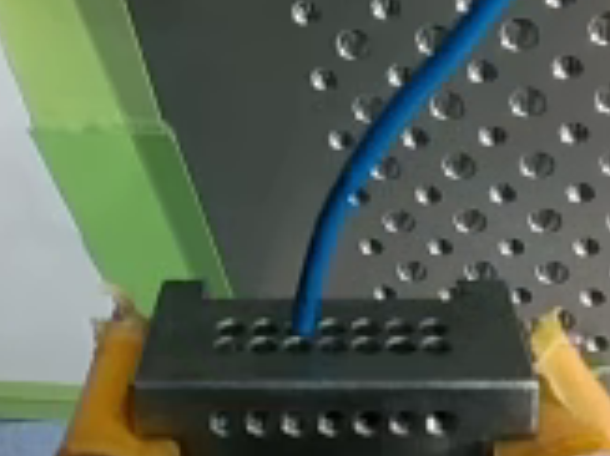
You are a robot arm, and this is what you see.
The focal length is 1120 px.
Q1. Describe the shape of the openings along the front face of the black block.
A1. small and round

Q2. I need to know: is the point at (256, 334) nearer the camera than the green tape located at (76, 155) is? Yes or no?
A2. Yes

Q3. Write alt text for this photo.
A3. A blue cable runs into a black block with rows of holes, in front of a perforated dark metal surface.

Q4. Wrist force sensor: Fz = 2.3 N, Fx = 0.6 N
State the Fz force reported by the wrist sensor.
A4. The wrist sensor reports an Fz force of 2.3 N.

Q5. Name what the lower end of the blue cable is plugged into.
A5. the black block with holes

